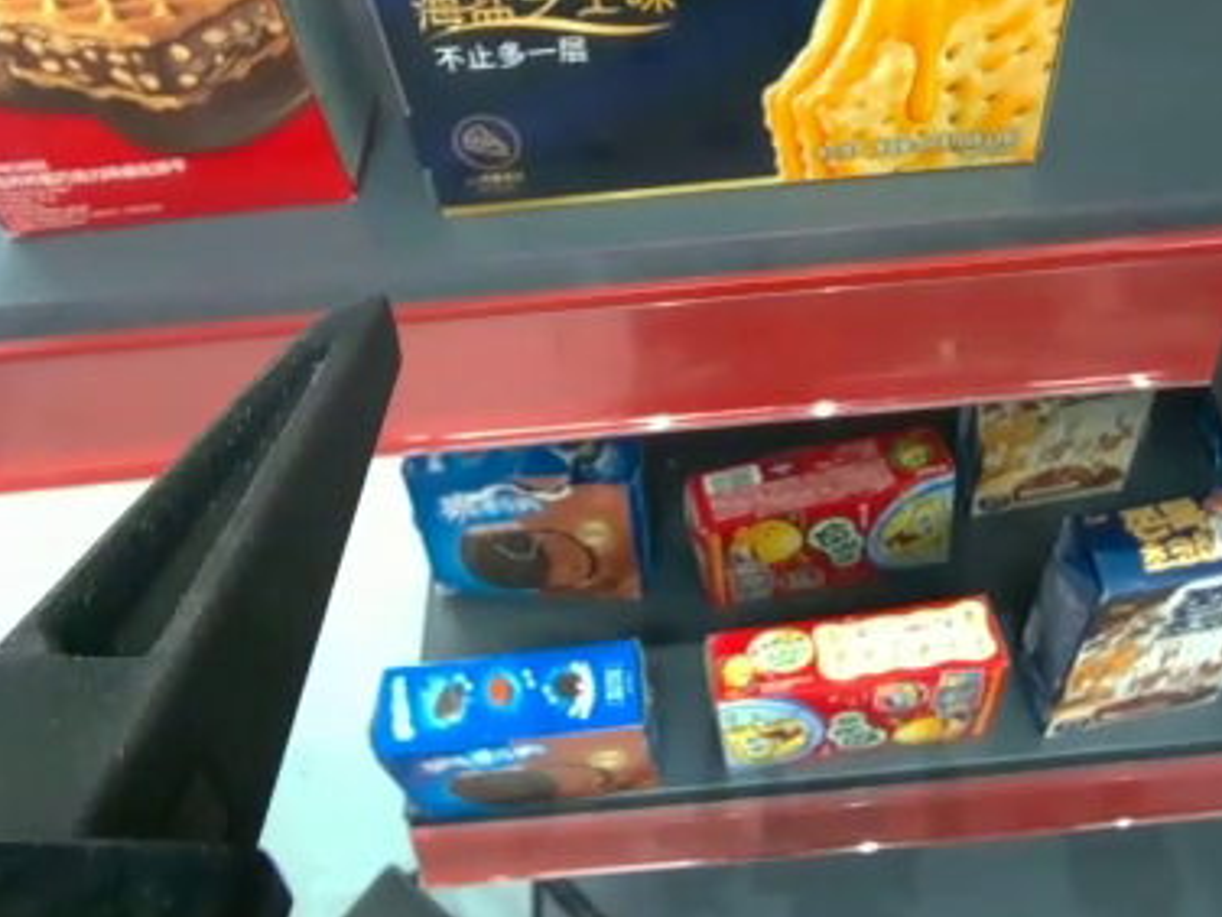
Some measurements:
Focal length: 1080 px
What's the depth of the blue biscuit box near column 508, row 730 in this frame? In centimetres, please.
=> 49 cm.
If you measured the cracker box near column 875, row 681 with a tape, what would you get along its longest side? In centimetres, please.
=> 14 cm.
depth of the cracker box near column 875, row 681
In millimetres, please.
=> 524 mm.
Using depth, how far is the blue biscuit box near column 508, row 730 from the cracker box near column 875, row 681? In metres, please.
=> 0.18 m.
